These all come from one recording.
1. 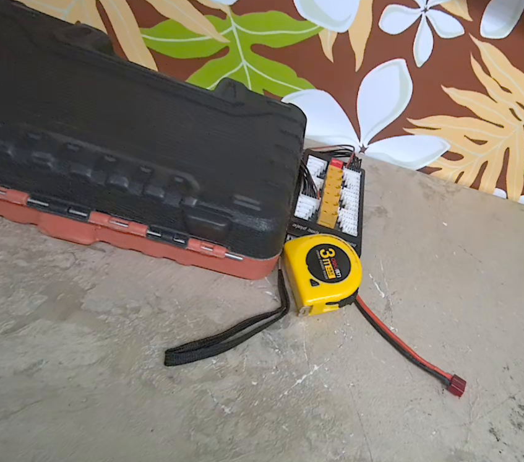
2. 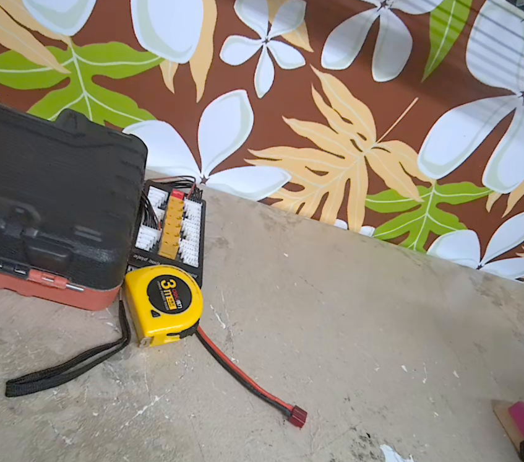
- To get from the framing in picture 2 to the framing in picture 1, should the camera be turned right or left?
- left
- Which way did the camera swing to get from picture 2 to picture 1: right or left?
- left
